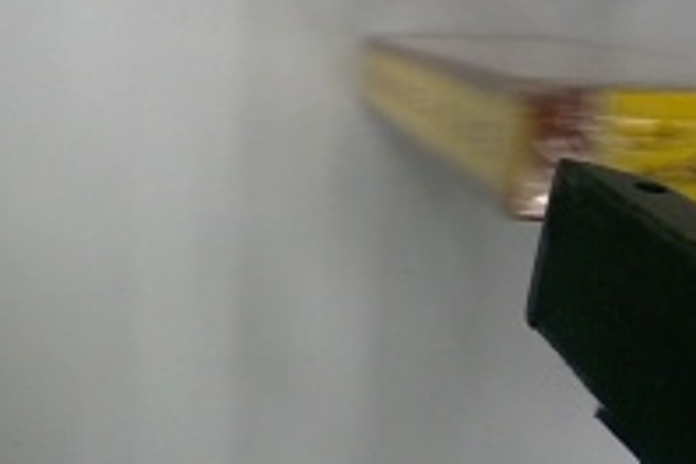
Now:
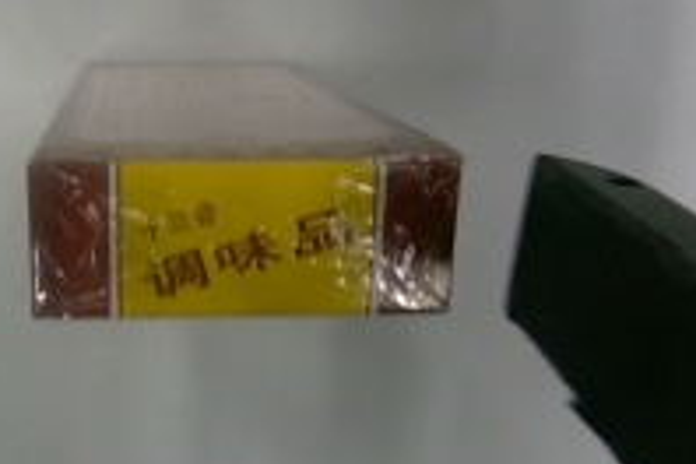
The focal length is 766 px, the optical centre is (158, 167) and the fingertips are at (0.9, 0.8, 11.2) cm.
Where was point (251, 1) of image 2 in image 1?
out of view
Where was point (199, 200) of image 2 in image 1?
[677, 123]
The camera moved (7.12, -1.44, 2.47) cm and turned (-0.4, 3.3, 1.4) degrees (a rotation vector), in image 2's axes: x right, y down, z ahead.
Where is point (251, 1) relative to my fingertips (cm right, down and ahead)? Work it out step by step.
Match in image 1: out of view, so can't triangulate
Estimated depth: about 21.5 cm
Right of the camera = (x - centre x) * depth / focal length = (251 - 158) * 21.5 / 766 = 2.6 cm
Down from the camera = (y - centre y) * depth / focal length = (1 - 167) * 21.5 / 766 = -4.7 cm
From the fingertips = (right, down, depth) - fingertips = (2.6, -4.7, 21.5) - (0.9, 0.8, 11.2) = (1.7, -5.5, 10.3) cm
Between the fingers? no
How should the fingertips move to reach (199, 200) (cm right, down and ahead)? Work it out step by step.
Match in image 1: (677, 123)
Lens distortion: small
With the camera's turn undone = (677, 123) rotated by (0.4, -3.3, -1.4) degrees = (614, 108)
Parallax in x = 614 - 199 = 415 px
Pixels from centre = 614 - 158 = 456 px
Depth = (focal length * move right - pixels from centre * move ahead) / parallax = (766 * 7.12 - 456 * 2.47) / 415 = (5453.92 - 1126.32) / 415 = 4327.6 / 415 = 10.4 cm
Right of the camera = (x - centre x) * depth / focal length = (199 - 158) * 10.4 / 766 = 0.6 cm
Down from the camera = (y - centre y) * depth / focal length = (200 - 167) * 10.4 / 766 = 0.4 cm
From the fingertips = (right, down, depth) - fingertips = (0.6, 0.4, 10.4) - (0.9, 0.8, 11.2) = (-0.3, -0.4, -0.8) cm
Between the fingers? yes
